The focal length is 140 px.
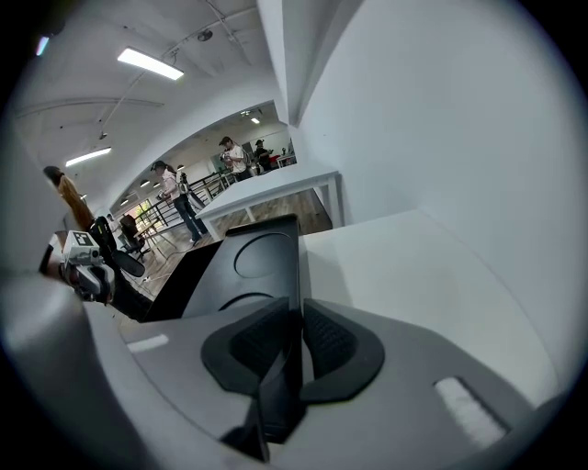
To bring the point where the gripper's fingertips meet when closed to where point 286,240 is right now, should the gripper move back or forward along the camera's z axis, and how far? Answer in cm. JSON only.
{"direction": "forward", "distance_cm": 6.9}

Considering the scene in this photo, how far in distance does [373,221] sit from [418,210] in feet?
0.408

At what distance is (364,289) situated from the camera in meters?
0.177

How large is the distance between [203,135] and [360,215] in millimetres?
5076

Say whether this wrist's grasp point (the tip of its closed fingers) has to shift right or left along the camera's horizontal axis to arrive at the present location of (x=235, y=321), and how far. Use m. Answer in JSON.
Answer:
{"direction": "left", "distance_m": 0.026}

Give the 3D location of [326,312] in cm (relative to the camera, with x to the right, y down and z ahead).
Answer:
(1.9, 5.2, 8.1)

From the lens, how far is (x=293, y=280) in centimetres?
13.2

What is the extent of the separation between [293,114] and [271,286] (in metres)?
2.369

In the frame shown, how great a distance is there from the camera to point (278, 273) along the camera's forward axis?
0.461ft

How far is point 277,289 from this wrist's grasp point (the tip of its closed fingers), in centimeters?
2.5

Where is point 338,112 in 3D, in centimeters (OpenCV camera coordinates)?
(20.2, -57.3, 52.8)

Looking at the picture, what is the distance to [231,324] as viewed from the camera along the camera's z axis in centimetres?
6.2

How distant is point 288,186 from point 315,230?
34.88 inches

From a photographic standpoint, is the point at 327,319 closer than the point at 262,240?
Yes

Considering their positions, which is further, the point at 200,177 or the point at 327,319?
the point at 200,177

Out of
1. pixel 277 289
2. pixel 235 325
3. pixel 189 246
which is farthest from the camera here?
pixel 189 246

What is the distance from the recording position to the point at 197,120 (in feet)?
7.538

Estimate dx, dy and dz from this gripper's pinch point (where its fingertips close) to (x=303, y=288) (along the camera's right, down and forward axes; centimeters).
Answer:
(1.4, 0.4, 2.6)

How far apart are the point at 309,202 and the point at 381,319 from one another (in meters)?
2.258

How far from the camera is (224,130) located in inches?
134.29

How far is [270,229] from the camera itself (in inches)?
8.02

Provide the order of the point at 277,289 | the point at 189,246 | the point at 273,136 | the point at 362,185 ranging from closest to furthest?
the point at 277,289, the point at 362,185, the point at 189,246, the point at 273,136

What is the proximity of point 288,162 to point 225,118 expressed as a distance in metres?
1.966

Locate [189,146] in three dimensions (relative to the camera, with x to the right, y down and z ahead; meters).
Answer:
(-3.424, -2.744, 3.379)

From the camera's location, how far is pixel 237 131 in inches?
138.63

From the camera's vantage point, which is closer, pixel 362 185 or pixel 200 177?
pixel 362 185

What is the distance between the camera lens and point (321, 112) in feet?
2.523
